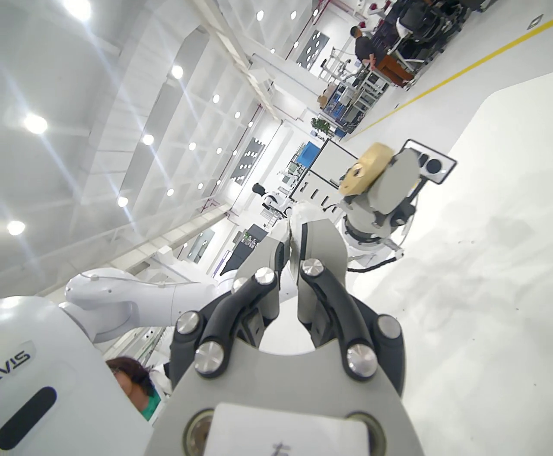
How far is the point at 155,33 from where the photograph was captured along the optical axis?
2782 mm

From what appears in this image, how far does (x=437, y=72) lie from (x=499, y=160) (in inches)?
155.33

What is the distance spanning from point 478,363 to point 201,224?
666.7 cm

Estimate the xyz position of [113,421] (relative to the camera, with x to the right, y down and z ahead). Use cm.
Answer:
(-22.6, 27.3, 23.7)

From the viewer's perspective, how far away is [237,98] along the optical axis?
5.558 meters

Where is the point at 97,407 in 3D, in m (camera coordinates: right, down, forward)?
(-0.240, 0.246, 0.228)

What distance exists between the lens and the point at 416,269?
1.352ft

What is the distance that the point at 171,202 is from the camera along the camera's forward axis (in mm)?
5433

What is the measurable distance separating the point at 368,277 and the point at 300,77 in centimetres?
598.9

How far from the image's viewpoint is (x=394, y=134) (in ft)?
10.803

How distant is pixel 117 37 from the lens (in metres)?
2.406

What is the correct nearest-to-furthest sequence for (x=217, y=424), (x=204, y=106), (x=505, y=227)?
(x=217, y=424) → (x=505, y=227) → (x=204, y=106)

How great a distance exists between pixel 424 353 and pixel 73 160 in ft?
13.755

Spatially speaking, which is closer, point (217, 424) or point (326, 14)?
point (217, 424)

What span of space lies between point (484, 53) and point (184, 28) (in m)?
4.134

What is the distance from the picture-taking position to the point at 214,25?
337.3 cm

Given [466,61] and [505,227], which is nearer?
[505,227]

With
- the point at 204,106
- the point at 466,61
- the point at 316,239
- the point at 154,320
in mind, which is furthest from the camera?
the point at 204,106

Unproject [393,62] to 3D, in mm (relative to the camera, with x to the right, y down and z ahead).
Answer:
(1971, -2746, 3575)

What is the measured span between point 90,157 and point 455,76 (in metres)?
5.163

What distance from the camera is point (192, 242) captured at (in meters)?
6.312

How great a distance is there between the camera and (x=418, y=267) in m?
0.410

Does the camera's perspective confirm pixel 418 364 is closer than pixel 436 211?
Yes
